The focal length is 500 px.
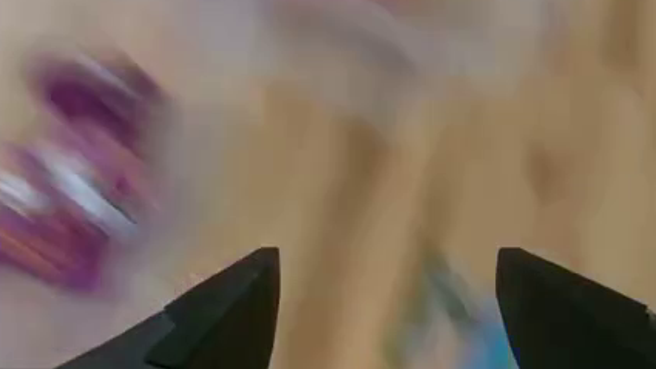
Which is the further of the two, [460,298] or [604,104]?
[604,104]

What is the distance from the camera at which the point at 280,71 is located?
0.35 metres

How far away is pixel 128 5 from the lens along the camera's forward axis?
339 millimetres

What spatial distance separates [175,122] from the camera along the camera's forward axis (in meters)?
0.33

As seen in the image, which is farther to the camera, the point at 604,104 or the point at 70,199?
the point at 604,104

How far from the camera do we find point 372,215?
33.8cm

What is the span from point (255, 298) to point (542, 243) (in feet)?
1.04

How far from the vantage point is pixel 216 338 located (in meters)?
0.07

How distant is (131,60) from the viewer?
0.33 meters

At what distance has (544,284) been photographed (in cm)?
8.4

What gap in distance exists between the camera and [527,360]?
0.09 meters

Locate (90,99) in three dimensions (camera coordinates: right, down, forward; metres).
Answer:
(-0.150, -0.054, 0.321)

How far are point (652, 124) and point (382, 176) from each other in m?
0.24

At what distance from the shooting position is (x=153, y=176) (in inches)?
12.53

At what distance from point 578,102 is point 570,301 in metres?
0.36

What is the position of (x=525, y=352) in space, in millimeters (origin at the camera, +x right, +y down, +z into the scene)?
(37, 32, 92)

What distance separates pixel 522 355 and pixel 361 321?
23.6cm

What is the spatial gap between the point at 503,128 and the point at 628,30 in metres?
0.16

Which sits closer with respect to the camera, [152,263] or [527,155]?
[152,263]

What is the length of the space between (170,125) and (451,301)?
21.9 cm

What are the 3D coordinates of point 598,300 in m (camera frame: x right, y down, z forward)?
(0.043, 0.018, 0.077)
